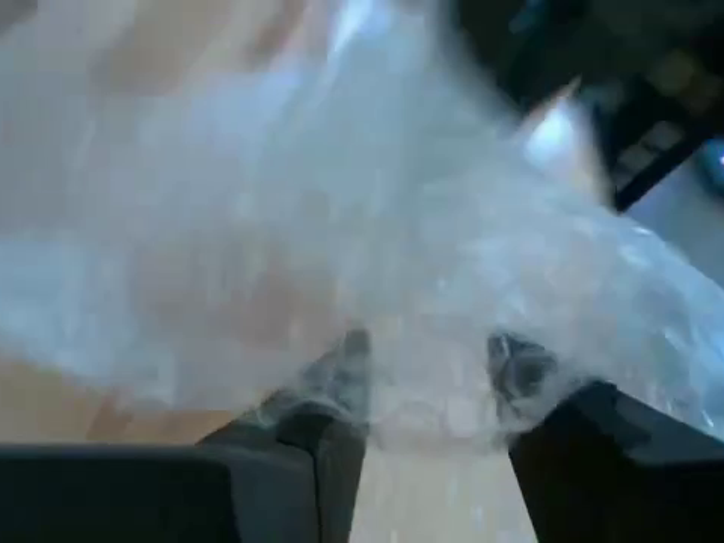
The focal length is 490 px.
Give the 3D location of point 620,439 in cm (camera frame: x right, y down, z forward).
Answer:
(3.2, 2.1, 5.9)

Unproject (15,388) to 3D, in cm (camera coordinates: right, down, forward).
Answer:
(-13.1, 4.4, 18.8)

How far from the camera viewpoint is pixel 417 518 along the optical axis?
8.58 inches

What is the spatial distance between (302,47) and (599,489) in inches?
16.47

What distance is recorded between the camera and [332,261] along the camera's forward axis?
28.8 centimetres

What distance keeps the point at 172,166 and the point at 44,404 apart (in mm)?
149

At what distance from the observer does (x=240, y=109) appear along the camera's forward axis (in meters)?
0.34

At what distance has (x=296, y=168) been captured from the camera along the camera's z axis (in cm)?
32.3

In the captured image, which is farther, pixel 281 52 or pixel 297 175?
pixel 281 52

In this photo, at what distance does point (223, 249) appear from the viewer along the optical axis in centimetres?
26.6

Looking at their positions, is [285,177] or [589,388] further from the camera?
[285,177]

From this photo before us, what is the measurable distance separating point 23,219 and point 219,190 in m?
0.10

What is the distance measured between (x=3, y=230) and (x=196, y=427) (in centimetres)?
12.7

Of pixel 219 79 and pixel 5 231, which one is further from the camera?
pixel 219 79

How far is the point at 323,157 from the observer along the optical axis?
1.108 feet

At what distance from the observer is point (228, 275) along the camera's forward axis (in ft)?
0.84

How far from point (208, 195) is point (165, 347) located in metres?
0.10

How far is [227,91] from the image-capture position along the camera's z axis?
1.129 ft

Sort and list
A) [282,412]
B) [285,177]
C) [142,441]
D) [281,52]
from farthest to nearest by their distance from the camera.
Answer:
[281,52], [285,177], [142,441], [282,412]

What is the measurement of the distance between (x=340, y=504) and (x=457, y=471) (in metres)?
0.18

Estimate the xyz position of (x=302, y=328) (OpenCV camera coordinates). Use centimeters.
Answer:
(-3.1, 3.0, 25.6)

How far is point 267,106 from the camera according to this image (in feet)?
1.15

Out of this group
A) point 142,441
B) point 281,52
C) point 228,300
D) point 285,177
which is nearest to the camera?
point 142,441
